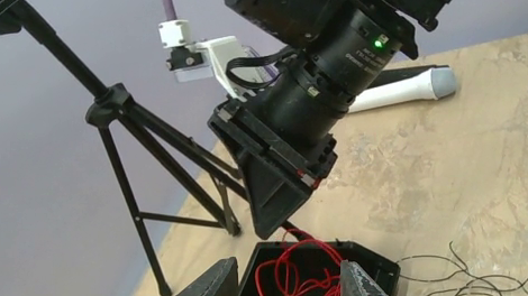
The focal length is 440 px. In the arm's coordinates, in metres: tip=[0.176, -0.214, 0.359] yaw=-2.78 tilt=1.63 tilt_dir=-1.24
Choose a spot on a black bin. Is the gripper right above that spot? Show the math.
Black bin: pixel (310, 259)
Spot straight below the gripper: below the image
Offset right in the image ≈ -0.133 m
Offset up in the image ≈ 0.247 m
Image right, in the arm's axes = (cos(yaw), sin(yaw)) = (cos(-2.78), sin(-2.78)) = (-0.935, -0.354)
Image up, in the arm's axes = (-sin(yaw), cos(yaw)) = (0.354, -0.935)
Move = offset right × image right + offset up × image up = -0.133 × (-0.935, -0.354) + 0.247 × (0.354, -0.935) = (0.212, -0.184) m
Goal = tip + move = (0.176, -0.214) + (0.212, -0.184) = (0.388, -0.398) m
Distance to move = √(0.212² + (-0.184)²) = 0.281 m
Lined up (within 0.02 m)? 0.281 ≥ 0.02, so no
